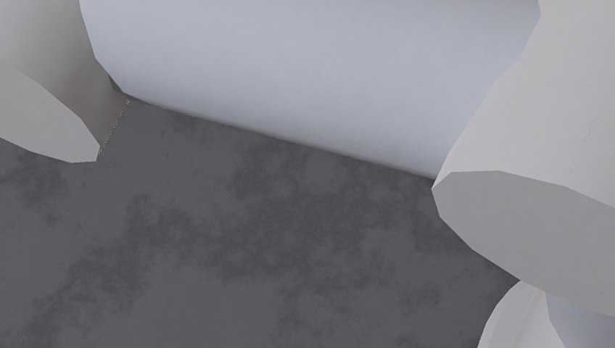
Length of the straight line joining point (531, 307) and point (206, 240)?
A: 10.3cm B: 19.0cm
B: 19.0cm

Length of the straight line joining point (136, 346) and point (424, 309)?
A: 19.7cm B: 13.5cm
B: 13.5cm

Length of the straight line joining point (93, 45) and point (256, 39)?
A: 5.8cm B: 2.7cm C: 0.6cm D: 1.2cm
A: 5.8cm

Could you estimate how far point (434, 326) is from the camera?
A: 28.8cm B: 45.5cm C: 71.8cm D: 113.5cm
C: 71.8cm

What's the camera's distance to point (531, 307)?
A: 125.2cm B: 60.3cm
B: 60.3cm

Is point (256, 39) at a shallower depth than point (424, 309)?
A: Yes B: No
A: Yes

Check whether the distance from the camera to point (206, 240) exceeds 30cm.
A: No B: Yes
B: Yes

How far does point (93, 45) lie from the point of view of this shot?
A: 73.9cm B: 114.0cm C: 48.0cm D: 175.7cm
C: 48.0cm

